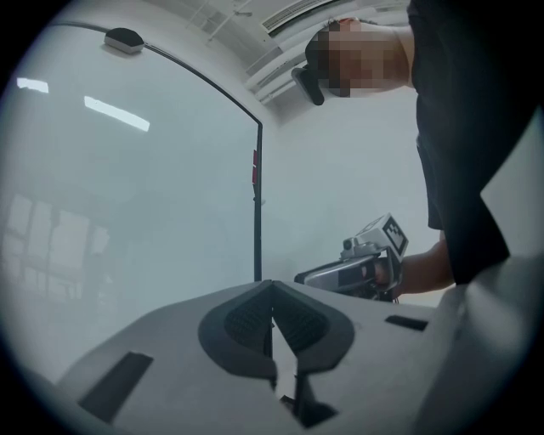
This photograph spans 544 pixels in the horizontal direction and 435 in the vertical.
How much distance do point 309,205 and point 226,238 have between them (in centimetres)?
66.8

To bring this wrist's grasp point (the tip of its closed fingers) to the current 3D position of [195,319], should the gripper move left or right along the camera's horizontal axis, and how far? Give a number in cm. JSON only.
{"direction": "left", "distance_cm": 4.5}

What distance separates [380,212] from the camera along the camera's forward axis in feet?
1.79

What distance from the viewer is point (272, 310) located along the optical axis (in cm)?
9.9

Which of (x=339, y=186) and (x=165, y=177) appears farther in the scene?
(x=339, y=186)

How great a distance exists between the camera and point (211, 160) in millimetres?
233

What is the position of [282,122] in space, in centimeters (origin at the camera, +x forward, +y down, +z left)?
(123.1, -105.4, -11.7)

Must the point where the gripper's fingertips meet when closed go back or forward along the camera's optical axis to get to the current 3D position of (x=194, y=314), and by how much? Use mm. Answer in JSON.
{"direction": "back", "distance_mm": 59}

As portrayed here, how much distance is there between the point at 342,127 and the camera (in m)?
0.80

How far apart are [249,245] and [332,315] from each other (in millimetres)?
232

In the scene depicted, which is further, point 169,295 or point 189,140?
point 189,140

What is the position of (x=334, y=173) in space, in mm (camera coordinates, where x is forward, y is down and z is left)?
(755, -283, -401)

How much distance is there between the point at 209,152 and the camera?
0.23m

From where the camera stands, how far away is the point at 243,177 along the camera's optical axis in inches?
11.69

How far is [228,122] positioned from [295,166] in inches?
29.52

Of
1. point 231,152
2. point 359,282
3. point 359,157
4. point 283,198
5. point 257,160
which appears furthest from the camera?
point 283,198

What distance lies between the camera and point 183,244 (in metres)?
0.17

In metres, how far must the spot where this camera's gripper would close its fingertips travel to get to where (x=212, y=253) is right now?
0.14

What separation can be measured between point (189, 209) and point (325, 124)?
1200 mm

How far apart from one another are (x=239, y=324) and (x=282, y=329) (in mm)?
47

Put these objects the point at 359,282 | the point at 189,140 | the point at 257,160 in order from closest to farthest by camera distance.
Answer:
the point at 359,282
the point at 189,140
the point at 257,160

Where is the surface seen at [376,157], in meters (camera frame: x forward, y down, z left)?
(0.612, -0.365, -0.632)

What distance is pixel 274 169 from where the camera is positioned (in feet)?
3.11

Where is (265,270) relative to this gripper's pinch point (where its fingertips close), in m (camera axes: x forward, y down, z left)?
(0.554, 0.235, 0.043)

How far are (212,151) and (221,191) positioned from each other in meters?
0.09

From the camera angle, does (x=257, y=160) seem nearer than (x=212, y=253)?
No

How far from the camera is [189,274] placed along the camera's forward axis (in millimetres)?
165
